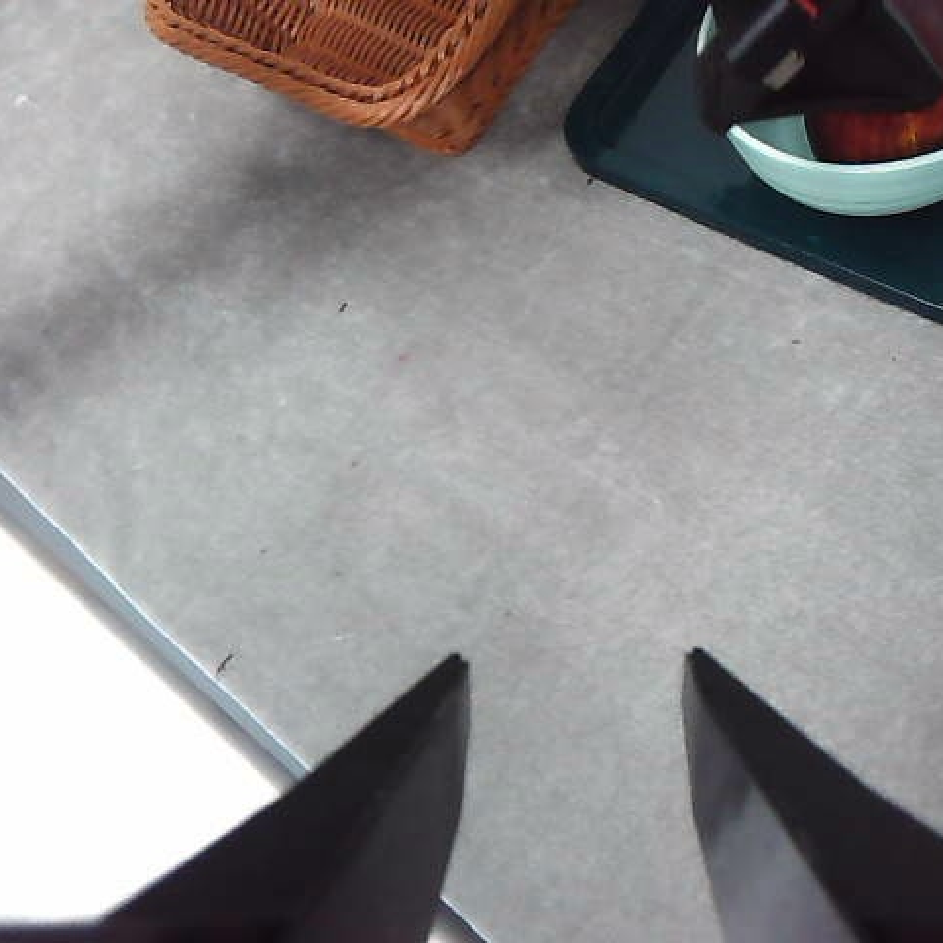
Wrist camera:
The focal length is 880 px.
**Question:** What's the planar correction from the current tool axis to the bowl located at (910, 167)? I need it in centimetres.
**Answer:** Move 10.1 centimetres right and 6.0 centimetres up.

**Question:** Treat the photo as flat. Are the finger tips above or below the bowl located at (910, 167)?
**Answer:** The finger tips appear below the bowl located at (910, 167) in the photo.

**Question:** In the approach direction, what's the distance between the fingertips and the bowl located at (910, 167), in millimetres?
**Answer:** Approximately 177 millimetres.

